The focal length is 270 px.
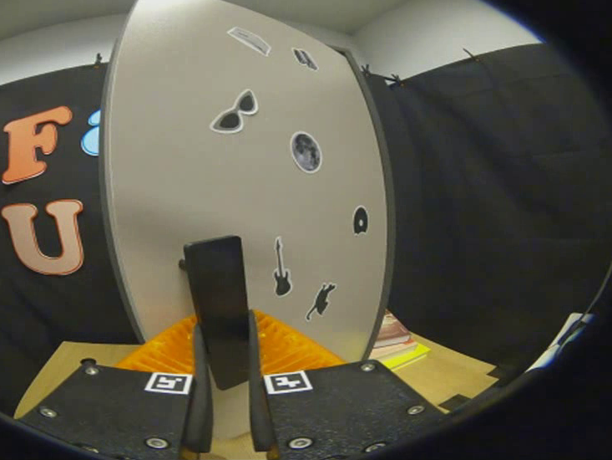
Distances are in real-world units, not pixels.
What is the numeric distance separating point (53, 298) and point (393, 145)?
1357mm

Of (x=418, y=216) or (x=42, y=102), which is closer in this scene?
(x=42, y=102)

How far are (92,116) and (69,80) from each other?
0.198m

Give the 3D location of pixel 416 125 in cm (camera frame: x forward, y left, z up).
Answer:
(102.9, -52.2, 49.1)

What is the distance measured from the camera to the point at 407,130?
3.513 feet

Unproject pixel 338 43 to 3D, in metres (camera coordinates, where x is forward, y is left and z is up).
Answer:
(1.374, -0.339, 1.372)

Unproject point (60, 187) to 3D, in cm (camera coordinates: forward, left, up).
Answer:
(44.2, 59.7, 11.3)

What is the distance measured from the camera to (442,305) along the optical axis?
1.029m

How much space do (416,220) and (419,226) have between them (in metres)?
0.034

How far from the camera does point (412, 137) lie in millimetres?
1059

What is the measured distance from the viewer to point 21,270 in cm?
40.9

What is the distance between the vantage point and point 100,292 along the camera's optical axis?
1.723 feet

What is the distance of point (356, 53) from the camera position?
142.3 centimetres

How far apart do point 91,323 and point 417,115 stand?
1479 millimetres

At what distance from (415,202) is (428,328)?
636 millimetres

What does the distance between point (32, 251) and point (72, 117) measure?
0.442 m

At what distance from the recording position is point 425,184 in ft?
3.468

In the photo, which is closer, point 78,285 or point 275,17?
point 78,285

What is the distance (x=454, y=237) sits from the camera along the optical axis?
988mm

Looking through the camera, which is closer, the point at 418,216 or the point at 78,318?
the point at 78,318

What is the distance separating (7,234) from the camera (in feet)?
1.234
